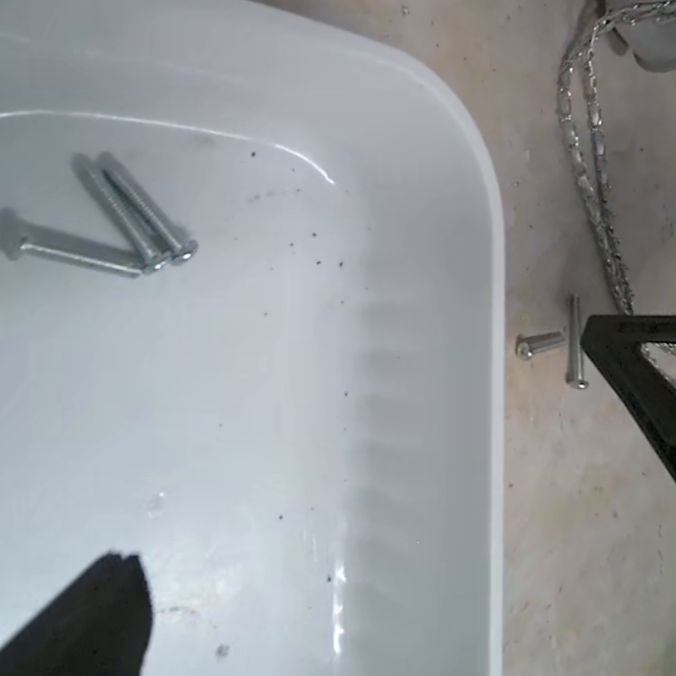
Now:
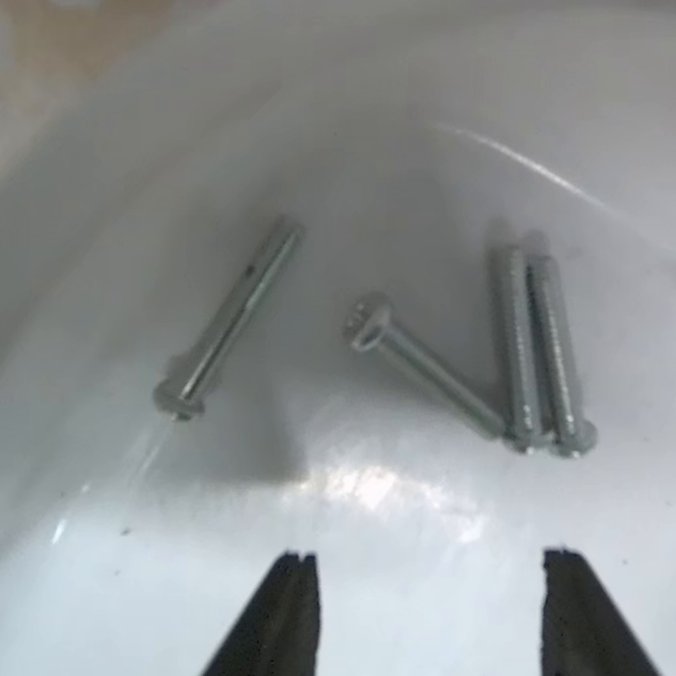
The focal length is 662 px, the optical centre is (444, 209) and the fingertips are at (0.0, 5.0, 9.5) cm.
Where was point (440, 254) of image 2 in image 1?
[46, 185]
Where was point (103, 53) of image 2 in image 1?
out of view
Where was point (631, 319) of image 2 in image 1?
[188, 176]
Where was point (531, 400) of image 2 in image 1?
[145, 241]
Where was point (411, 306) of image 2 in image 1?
[43, 225]
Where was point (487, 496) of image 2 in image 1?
[147, 304]
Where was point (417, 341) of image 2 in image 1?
[56, 241]
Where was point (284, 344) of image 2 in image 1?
out of view
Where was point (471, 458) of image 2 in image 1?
[125, 288]
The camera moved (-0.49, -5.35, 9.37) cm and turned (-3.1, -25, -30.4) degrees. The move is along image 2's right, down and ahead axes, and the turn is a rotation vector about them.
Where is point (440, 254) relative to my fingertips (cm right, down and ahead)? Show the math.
In image 1: (46, 185)
Lens distortion: small
With the camera's turn undone = (46, 185) rotated by (3.1, 25, 30.4) degrees = (426, 51)
Parallax in y = 51 - 254 = -203 px
Pixels from centre = 51 - 209 = -158 px
Depth = (focal length * move down - pixels from centre * move ahead) / parallax = (662 * (-5.35) - (-158) * 9.37) / (-203) = (-3541.7 - (-1480.46)) / (-203) = -2061.24 / (-203) = 10.2 cm
Right of the camera = (x - centre x) * depth / focal length = (440 - 444) * 10.2 / 662 = -0.1 cm
Down from the camera = (y - centre y) * depth / focal length = (254 - 209) * 10.2 / 662 = 0.7 cm
Offset = (right, down, depth) - fingertips = (-0.1, 0.7, 10.2) - (0.0, 5.0, 9.5) = (-0.1, -4.3, 0.7) cm
If I closed now, would that point be between the fingertips? no
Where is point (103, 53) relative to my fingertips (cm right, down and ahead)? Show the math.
In image 1: out of view, so can't triangulate
Estimated depth ~ 9.2 cm
Right of the camera ~ -4.7 cm
Down from the camera ~ -2.0 cm
Offset = (right, down, depth) - fingertips = (-4.7, -2.0, 9.2) - (0.0, 5.0, 9.5) = (-4.7, -7.0, -0.3) cm
If I closed now, would that point be between the fingertips? no
